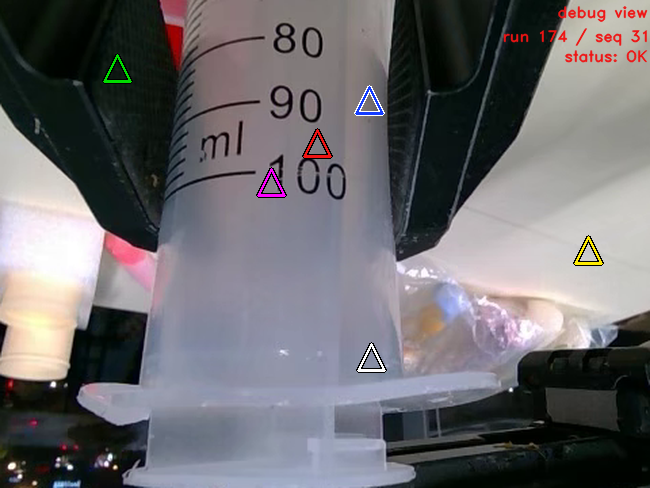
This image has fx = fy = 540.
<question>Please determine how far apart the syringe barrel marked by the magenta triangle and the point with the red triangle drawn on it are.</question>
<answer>approximately 8 millimeters</answer>
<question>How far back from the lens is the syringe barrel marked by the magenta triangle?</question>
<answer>approximately 69 millimeters</answer>
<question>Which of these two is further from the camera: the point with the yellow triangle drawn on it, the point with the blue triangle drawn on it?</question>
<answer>the point with the yellow triangle drawn on it</answer>
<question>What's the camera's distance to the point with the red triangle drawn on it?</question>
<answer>approximately 71 millimeters</answer>
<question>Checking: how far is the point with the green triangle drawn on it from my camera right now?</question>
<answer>approximately 66 millimeters</answer>
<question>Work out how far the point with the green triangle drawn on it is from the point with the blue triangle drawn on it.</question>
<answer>approximately 33 millimeters</answer>
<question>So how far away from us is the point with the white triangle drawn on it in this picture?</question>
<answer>approximately 67 millimeters</answer>
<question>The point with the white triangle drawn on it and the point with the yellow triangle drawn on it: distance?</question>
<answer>approximately 523 millimeters</answer>
